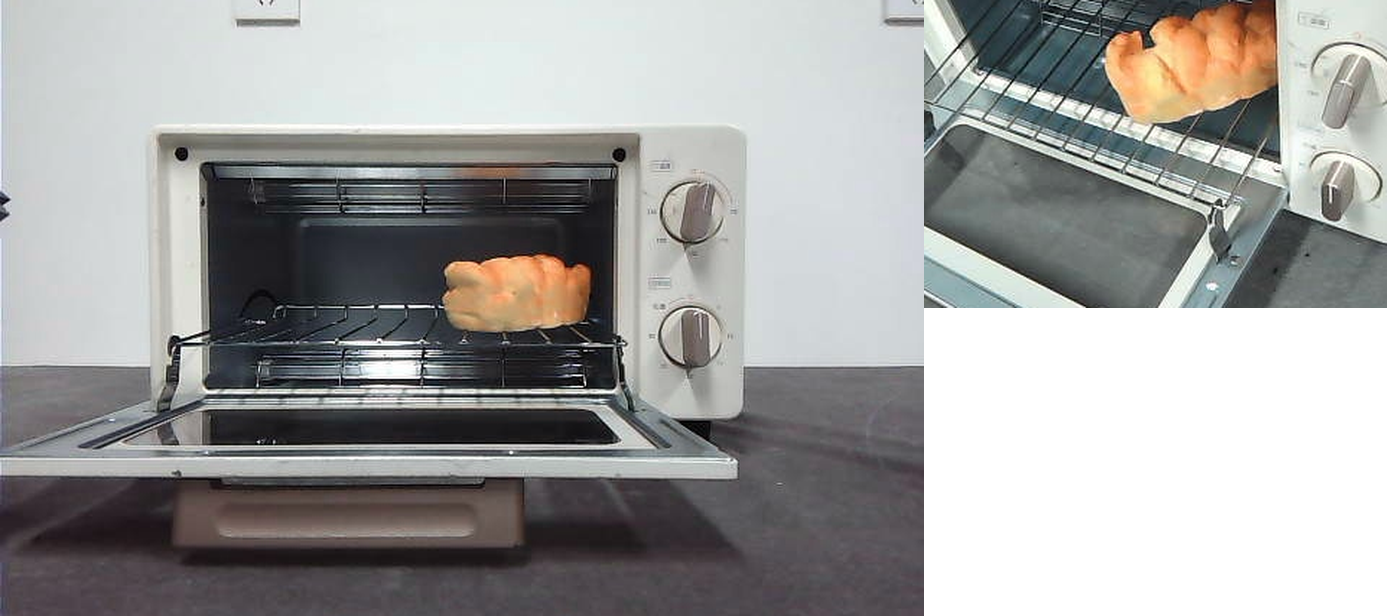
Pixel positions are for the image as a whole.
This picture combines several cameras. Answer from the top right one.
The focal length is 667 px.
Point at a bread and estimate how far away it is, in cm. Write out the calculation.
Position in the image: (1196, 63)
Endpoints: (1184, 16), (1210, 110)
Apparent size = √((1210 − 1184)² + (110 − 16)²) = 98 px
Real size ≈ 5.8 cm
Distance = focal length × real size / apparent size = 667 × 5.8 / 98 = 39.5 cm
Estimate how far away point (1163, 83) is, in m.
0.39
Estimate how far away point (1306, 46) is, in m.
0.30
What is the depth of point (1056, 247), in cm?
47.5
